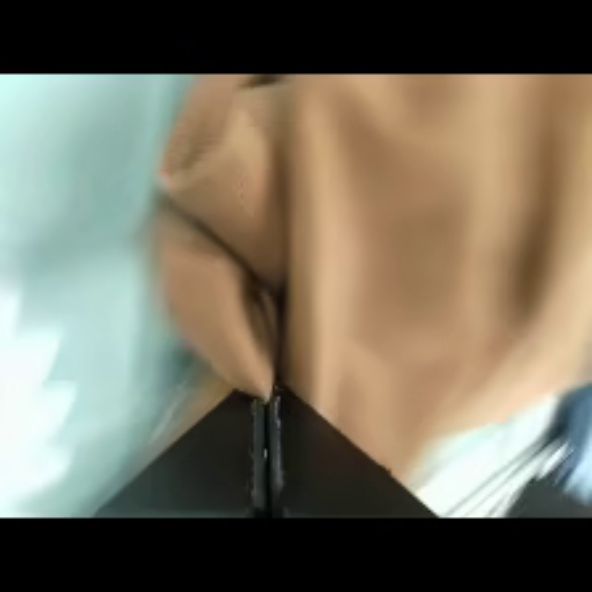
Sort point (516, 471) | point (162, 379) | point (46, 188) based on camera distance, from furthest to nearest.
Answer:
point (516, 471)
point (162, 379)
point (46, 188)

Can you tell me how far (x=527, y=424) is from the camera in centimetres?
59.7

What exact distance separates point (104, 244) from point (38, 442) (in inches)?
2.66

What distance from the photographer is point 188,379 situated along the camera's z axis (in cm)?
23.9

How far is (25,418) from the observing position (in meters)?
0.193

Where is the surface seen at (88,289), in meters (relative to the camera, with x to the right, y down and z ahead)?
(-0.056, -0.005, 0.190)

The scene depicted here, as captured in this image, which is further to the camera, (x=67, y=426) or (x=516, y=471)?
(x=516, y=471)

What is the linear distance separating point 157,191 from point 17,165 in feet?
0.146

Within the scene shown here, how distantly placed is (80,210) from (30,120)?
0.097 feet

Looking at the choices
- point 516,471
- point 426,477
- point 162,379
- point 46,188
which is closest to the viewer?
point 46,188

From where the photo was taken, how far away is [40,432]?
200 mm

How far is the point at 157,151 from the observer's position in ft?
0.603

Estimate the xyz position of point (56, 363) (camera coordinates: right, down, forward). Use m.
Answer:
(-0.067, 0.017, 0.193)

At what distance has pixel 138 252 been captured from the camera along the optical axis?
0.197 meters

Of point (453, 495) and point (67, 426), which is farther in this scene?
point (453, 495)

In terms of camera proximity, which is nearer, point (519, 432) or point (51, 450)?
point (51, 450)

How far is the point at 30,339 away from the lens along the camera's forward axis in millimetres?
183

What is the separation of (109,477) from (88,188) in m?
0.109

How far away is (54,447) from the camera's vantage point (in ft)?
0.676

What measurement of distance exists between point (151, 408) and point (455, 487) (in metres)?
0.348

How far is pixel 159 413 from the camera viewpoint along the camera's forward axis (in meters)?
0.235

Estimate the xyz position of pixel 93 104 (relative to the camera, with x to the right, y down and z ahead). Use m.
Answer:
(-0.047, -0.052, 0.162)
